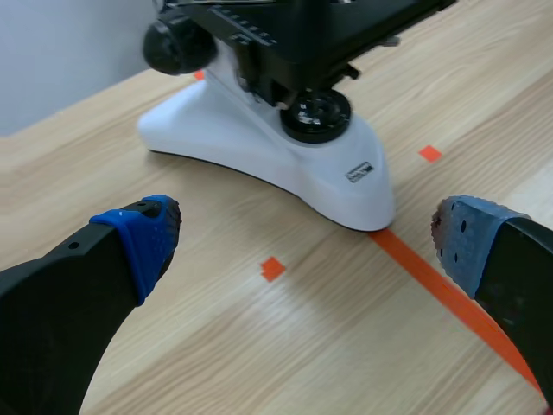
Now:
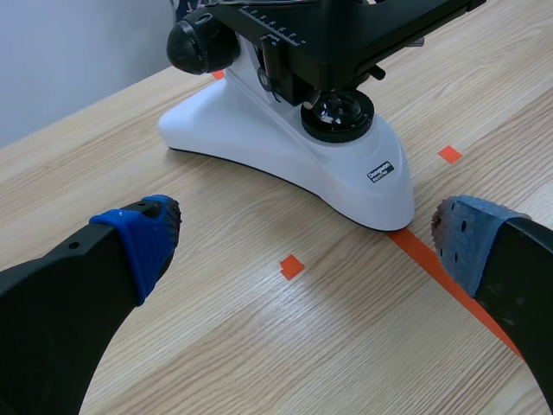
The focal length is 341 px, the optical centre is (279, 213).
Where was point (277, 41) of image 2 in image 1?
[248, 41]
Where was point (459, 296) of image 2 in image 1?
[439, 296]
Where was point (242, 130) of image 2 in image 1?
[222, 131]
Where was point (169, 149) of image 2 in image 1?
[150, 151]
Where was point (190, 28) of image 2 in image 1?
[165, 29]
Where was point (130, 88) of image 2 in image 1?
[110, 90]
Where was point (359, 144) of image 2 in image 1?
[338, 145]
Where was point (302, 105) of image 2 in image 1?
[279, 105]
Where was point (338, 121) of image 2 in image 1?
[316, 122]
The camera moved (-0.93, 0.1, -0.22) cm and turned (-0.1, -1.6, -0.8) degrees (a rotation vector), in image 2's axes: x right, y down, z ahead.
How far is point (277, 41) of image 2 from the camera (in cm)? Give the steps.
Match in image 1: (248, 41)
Lens distortion: small
Corrected for the turn = (248, 41) rotated by (0.1, 1.6, 0.8) degrees = (260, 40)
Shift in x = 260 - 277 = -17 px
Pixels from centre = 260 - 279 = -19 px
Depth = (focal length · move right - pixels from centre · move ahead) / shift = (341 · (-0.93) - (-19) · (-0.22)) / (-17) = (-317.13 - 4.18) / (-17) = -321.31 / (-17) = 18.9 cm
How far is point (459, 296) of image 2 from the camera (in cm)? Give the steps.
Match in image 1: (439, 296)
Lens distortion: small
Corrected for the turn = (439, 296) rotated by (0.1, 1.6, 0.8) degrees = (450, 299)
Shift in x = 450 - 459 = -9 px, too small to triangulate
Depth ≈ 28.0 cm
